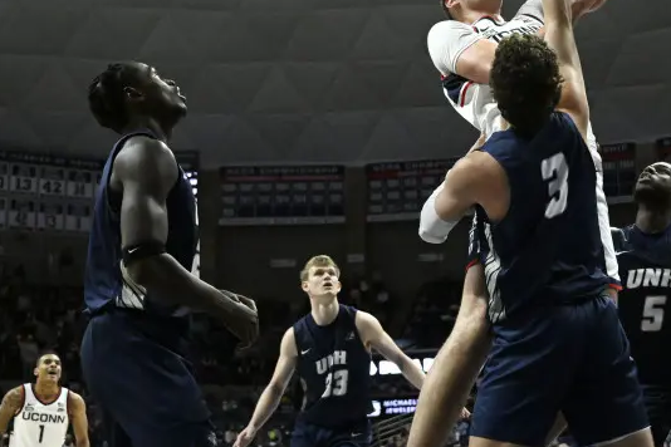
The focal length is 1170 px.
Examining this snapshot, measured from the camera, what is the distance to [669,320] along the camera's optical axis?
5.31 m

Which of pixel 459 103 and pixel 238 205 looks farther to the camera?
pixel 238 205

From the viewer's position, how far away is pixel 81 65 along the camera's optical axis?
3268cm

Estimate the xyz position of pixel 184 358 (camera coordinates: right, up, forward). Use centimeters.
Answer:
(-53, -48, 429)

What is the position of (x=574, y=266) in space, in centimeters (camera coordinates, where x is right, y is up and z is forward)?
(83, -15, 399)

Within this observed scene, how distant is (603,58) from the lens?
102ft

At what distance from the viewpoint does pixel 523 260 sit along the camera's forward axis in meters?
3.95

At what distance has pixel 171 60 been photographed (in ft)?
106

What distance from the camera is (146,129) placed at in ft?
14.6

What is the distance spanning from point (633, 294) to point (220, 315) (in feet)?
7.34

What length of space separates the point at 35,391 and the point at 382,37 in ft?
73.3

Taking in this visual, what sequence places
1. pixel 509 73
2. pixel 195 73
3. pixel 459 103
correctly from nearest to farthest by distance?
pixel 509 73, pixel 459 103, pixel 195 73

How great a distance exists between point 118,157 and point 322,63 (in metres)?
28.8

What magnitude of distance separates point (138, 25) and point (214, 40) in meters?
1.93

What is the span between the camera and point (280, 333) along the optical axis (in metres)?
35.8

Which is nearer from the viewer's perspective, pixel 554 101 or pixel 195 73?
pixel 554 101

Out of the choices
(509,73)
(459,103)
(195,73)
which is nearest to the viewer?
(509,73)

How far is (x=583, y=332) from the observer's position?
3874 millimetres

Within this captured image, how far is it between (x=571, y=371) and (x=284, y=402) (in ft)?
98.1

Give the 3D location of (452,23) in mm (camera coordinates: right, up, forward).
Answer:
(513, 875, 5111)

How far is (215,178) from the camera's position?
3673 cm

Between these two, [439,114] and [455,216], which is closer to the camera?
[455,216]

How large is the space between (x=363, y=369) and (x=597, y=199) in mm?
3460
